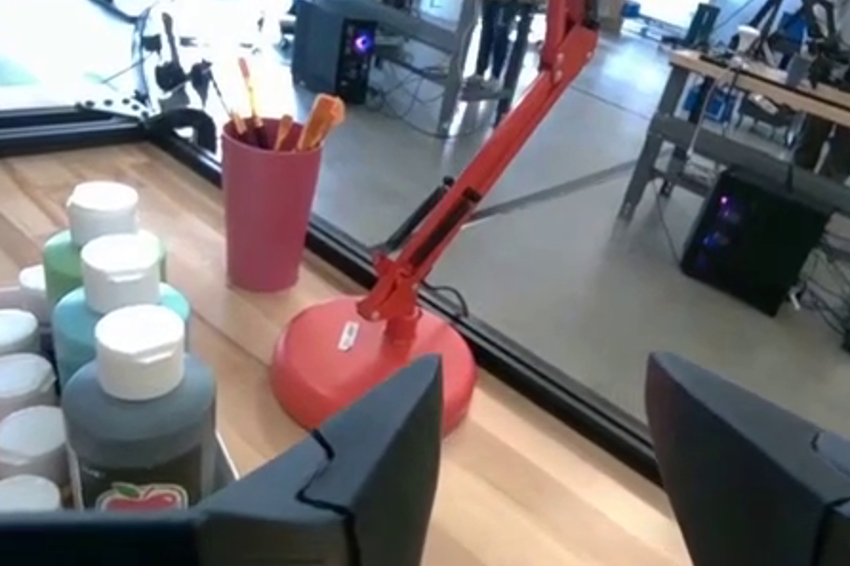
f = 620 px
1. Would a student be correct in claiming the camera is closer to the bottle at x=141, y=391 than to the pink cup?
yes
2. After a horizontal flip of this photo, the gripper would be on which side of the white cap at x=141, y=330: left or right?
left
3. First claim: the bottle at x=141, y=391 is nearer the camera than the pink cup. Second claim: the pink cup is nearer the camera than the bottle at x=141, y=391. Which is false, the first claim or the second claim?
the second claim
